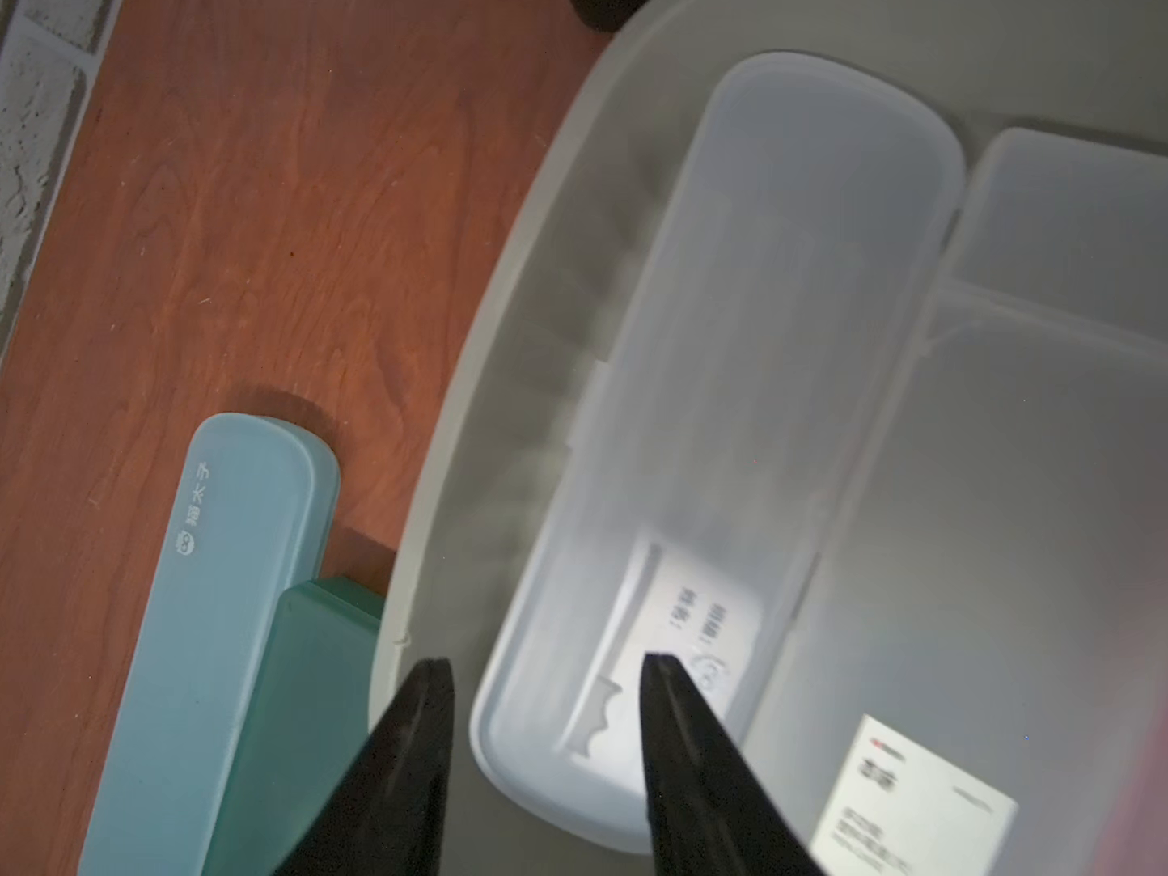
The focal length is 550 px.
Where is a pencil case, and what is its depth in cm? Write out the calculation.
Pixel: (768, 344)
Opposite edges: (556, 825), (866, 76)
Span in pixels = sqrt((866 - 556)**2 + (825 - 76)**2) = 811 px
Physical span ~ 21.8 cm
Distance from the camera = focal length * physical span / span in pixels = 550 * 21.8 / 811 = 14.8 cm
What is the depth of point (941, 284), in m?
0.143
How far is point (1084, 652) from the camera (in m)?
0.129
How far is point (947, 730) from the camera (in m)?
0.134
